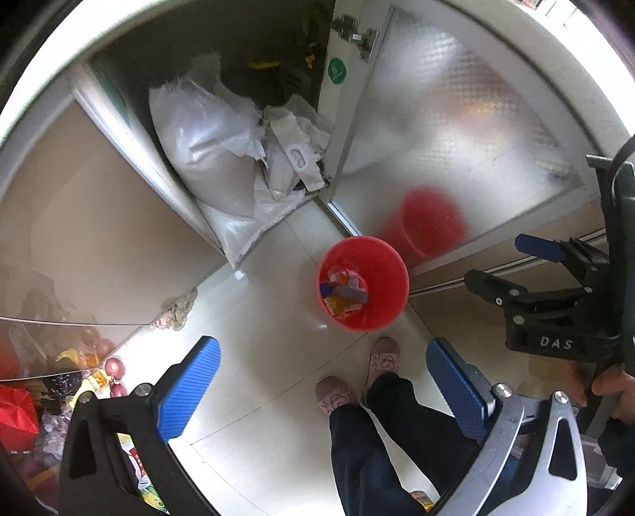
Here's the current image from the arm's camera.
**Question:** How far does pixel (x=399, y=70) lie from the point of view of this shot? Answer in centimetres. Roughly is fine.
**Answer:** Its depth is about 24 centimetres.

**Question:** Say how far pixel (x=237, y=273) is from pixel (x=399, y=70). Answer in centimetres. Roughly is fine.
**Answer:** About 71 centimetres, straight-line.

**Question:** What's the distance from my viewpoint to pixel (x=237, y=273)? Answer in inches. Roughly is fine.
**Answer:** About 30 inches.

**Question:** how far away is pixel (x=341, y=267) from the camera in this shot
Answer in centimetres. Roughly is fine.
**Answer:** Somewhere near 76 centimetres.

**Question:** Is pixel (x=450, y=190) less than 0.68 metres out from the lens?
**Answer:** Yep

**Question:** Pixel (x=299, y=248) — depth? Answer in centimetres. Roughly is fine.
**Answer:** I'd estimate 80 centimetres.

